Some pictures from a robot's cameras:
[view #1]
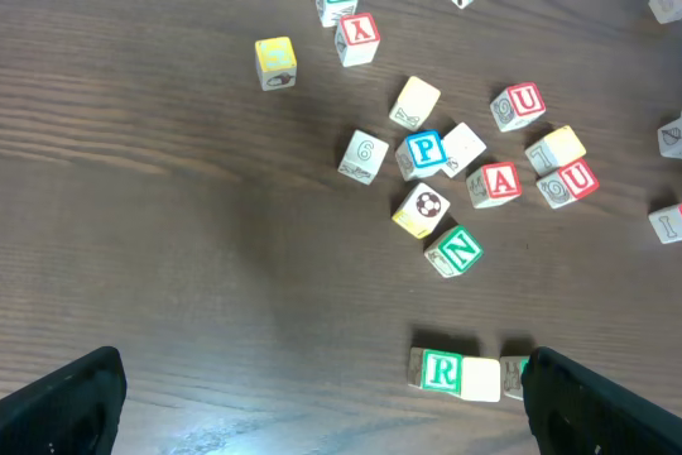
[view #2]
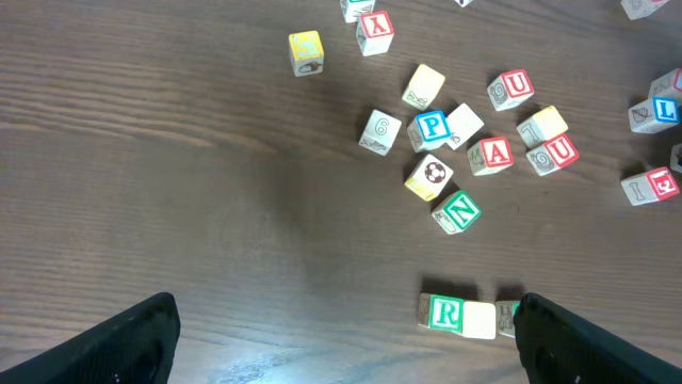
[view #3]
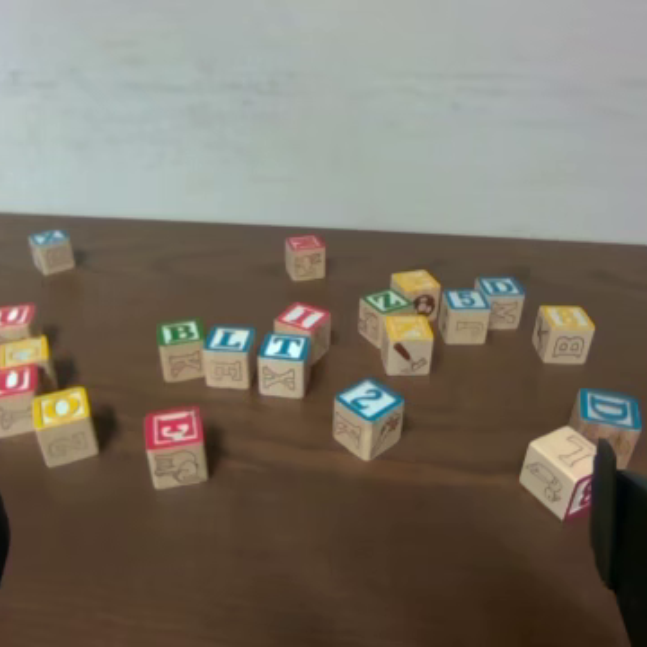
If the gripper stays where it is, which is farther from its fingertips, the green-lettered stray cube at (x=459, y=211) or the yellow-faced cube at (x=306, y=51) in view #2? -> The yellow-faced cube.
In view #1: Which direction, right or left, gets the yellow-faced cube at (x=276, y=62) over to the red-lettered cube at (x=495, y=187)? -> Right.
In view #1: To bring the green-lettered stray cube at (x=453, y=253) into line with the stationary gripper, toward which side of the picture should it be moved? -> Left.
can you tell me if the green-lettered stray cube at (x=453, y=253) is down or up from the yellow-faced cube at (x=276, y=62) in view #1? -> Down.
